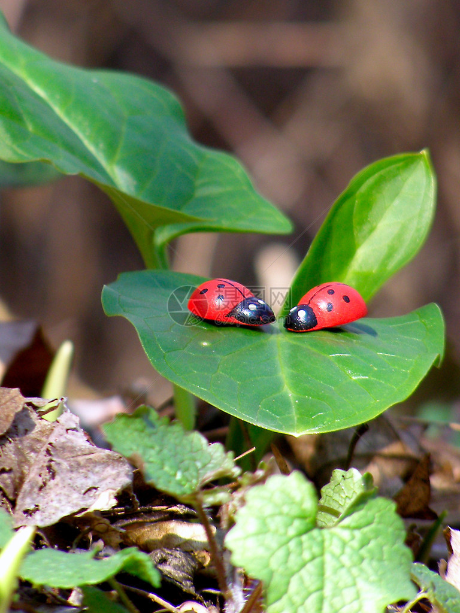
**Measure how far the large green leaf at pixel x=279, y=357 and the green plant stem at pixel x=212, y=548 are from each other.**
0.051 meters.

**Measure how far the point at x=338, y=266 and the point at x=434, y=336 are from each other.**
0.039 meters.

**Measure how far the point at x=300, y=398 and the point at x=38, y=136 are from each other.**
0.102 meters.

